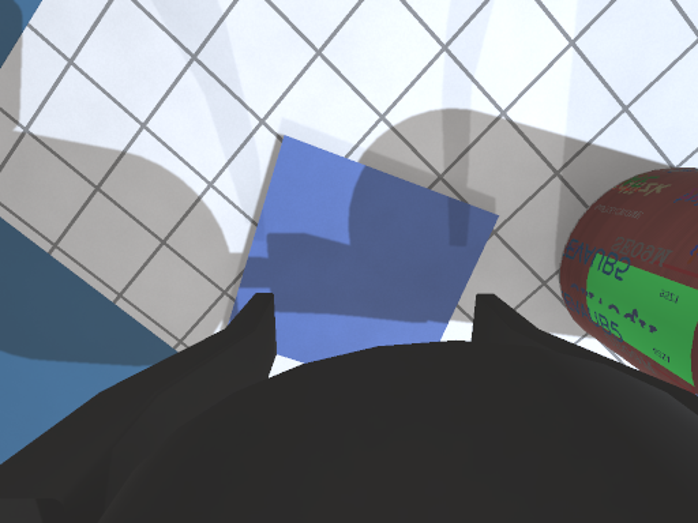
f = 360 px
The tile seen at (357,255) lies at roughly 0.144 meters from the camera.
The camera sees the spot at pixel (484,112) at a depth of 0.134 meters.
The spot at pixel (366,219) lies at roughly 0.141 meters from the camera.
The distance between the lens and the spot at pixel (47,279) is 0.153 meters.
The distance from the camera to the spot at pixel (312,96) is 0.133 meters.
